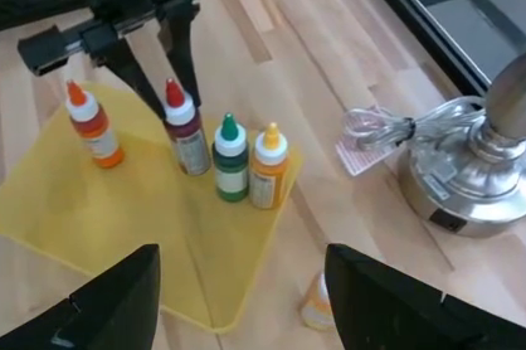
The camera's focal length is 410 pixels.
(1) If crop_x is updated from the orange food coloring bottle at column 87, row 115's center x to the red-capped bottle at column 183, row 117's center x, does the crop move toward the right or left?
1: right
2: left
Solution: 1
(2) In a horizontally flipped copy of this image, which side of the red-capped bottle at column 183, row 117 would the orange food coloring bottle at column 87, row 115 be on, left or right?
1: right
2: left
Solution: 1
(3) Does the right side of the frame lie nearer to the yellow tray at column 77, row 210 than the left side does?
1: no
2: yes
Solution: 1
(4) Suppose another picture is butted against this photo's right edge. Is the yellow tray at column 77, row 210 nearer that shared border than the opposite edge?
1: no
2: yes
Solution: 1
